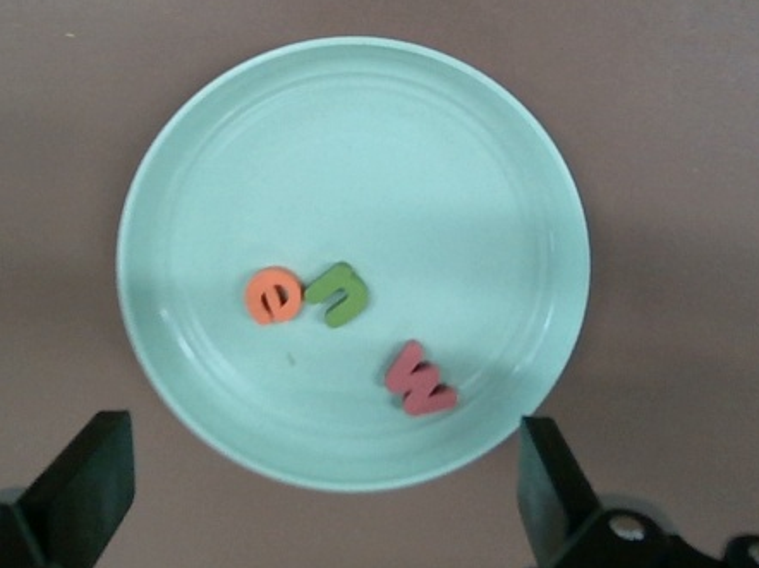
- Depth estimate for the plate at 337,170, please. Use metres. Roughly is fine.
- 0.29 metres
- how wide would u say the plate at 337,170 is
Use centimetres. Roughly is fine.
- 20 centimetres
